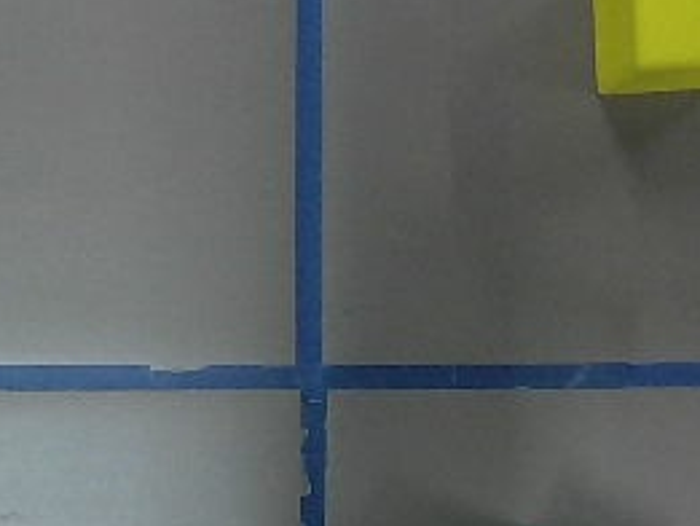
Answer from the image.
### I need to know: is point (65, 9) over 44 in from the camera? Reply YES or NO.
NO

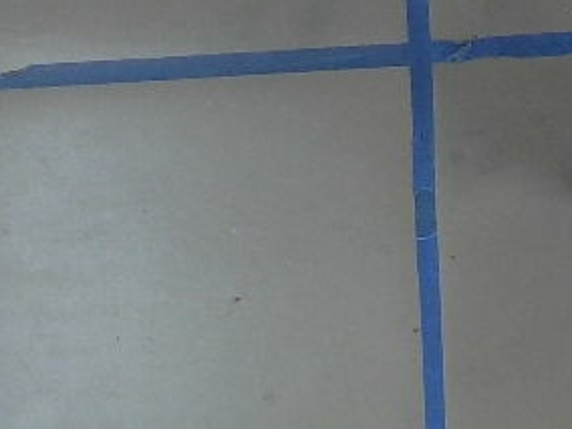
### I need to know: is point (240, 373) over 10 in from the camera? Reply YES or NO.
YES

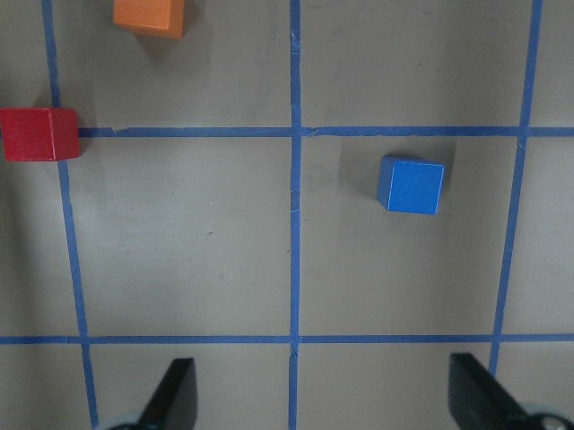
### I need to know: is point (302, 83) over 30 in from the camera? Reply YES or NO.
NO

